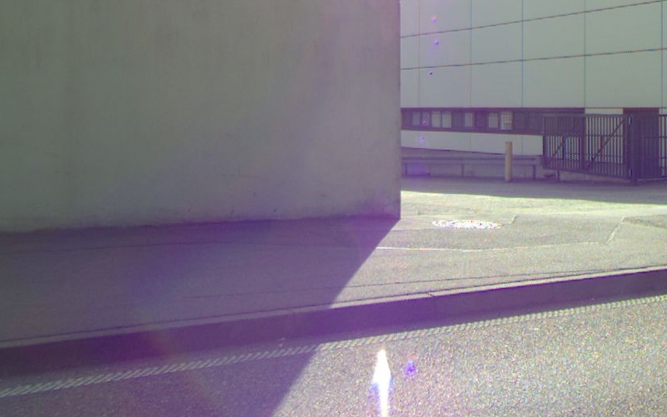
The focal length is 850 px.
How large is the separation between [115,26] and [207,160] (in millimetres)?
1512

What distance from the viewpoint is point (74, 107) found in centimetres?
808

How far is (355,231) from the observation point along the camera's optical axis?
784 centimetres

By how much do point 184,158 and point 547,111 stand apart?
646 inches

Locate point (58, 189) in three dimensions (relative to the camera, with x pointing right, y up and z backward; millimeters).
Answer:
(-2465, 196, -8109)

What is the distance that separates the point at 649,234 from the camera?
8.05 m

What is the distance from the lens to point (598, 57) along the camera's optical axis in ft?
74.9

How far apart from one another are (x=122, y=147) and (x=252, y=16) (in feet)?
5.81

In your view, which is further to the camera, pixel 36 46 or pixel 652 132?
pixel 652 132

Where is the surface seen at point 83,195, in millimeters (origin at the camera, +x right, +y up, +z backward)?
(-2275, 144, -8214)

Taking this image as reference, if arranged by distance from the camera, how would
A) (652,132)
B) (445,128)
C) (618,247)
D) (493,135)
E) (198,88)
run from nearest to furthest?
1. (618,247)
2. (198,88)
3. (652,132)
4. (493,135)
5. (445,128)

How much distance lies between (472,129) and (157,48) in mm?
21604

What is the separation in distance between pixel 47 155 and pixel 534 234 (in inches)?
177

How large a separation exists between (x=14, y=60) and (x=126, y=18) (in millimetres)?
1030

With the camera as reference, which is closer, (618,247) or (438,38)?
(618,247)

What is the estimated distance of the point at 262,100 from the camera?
880 cm

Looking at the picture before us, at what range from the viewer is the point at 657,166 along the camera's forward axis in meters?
21.2

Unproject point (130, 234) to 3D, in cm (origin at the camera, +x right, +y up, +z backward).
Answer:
(-175, -19, -782)

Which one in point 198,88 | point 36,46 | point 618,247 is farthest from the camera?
point 198,88

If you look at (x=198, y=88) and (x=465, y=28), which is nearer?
(x=198, y=88)

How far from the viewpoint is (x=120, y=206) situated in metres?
8.34

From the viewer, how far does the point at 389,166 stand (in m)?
9.44

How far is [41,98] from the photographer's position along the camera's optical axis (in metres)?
7.93
